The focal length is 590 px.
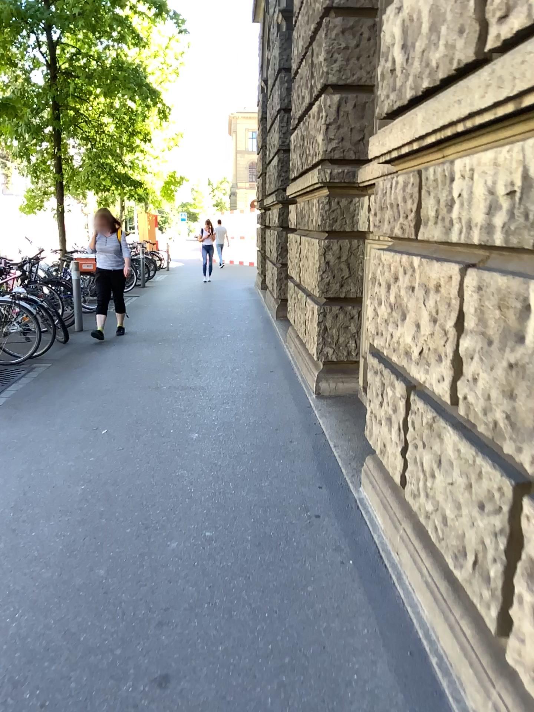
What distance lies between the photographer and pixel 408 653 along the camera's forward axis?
6.48 feet

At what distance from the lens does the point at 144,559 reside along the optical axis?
2531 millimetres

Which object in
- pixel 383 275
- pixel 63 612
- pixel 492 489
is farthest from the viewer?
pixel 383 275

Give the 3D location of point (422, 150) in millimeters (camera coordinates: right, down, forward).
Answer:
(594, -783, 2279)

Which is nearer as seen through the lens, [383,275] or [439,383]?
[439,383]

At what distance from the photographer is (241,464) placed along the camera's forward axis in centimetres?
353

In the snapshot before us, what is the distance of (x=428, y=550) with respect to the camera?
6.94ft

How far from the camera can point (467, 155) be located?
174 centimetres

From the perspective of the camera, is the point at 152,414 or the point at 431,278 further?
the point at 152,414

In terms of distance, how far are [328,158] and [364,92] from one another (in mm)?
502

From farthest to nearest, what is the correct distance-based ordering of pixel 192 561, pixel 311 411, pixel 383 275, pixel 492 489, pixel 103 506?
pixel 311 411 → pixel 103 506 → pixel 383 275 → pixel 192 561 → pixel 492 489

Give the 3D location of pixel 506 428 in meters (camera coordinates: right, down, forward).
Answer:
(0.60, 0.19, 1.49)

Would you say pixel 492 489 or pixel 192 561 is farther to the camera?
pixel 192 561

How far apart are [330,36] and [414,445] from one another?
3.31 metres

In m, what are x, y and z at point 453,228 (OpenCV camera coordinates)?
(0.56, -0.38, 1.80)

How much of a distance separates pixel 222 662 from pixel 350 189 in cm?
317

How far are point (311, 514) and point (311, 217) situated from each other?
2.50 m

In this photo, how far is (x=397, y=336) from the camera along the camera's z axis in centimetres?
248

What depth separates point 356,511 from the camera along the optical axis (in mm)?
2922

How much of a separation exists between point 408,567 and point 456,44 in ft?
5.97

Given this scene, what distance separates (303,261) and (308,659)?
341cm

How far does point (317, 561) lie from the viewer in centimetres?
250

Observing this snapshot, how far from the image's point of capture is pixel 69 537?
272 centimetres
